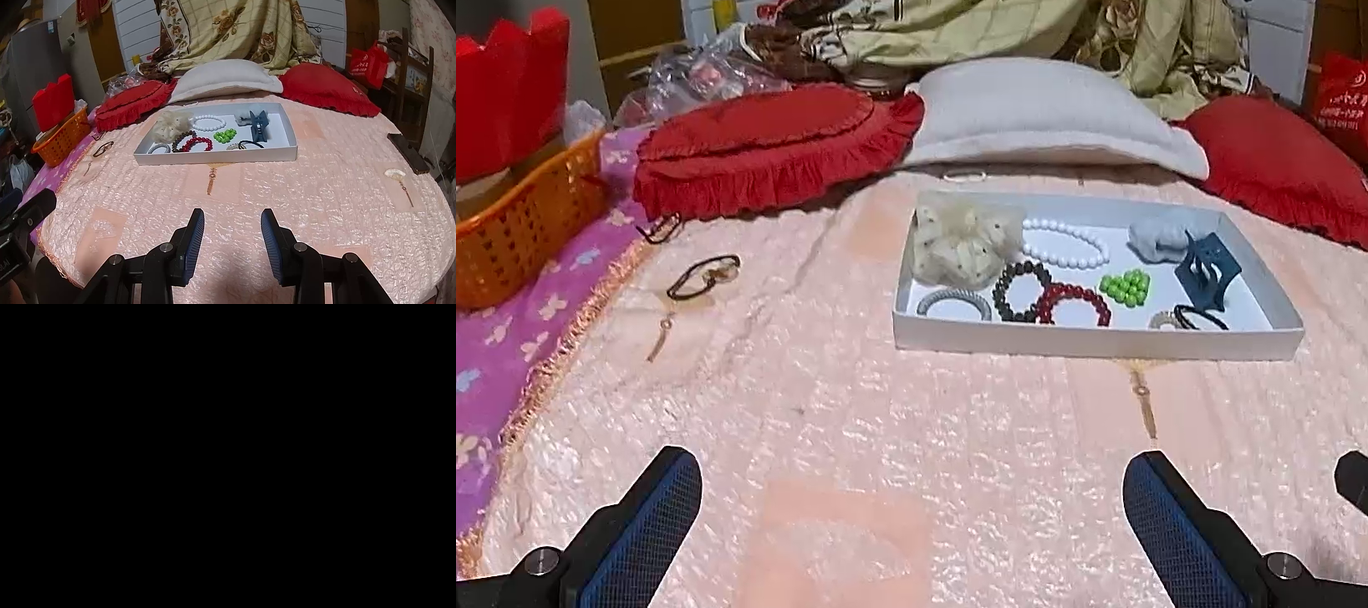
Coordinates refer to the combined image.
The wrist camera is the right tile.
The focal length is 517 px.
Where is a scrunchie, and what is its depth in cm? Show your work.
Position in the image: (969, 248)
Opposite edges: (908, 235), (1021, 250)
Apparent span = √((1021 - 908)² + (250 - 235)²) = 114 px
True span ≈ 10.0 cm
Distance from the camera = focal length · true span / apparent span = 517 · 10.0 / 114 = 45.4 cm
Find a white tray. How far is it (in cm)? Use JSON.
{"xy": [1087, 343], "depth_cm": 35.4}
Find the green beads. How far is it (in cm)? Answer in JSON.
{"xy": [1128, 286], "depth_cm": 41.2}
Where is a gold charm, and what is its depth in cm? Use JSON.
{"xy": [663, 333], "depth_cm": 40.3}
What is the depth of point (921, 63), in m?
0.93
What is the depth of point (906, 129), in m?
0.60
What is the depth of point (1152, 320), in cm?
38.7
